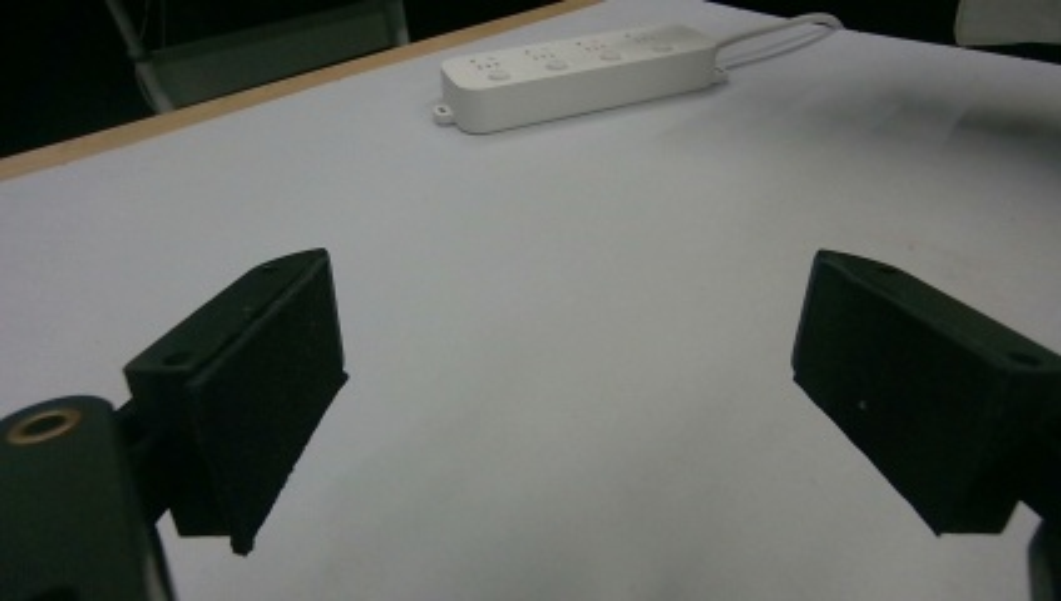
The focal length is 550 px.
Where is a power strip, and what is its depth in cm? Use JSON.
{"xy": [554, 81], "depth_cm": 36.2}
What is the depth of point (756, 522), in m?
0.163
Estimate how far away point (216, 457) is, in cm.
6.4
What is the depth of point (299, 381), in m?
0.081
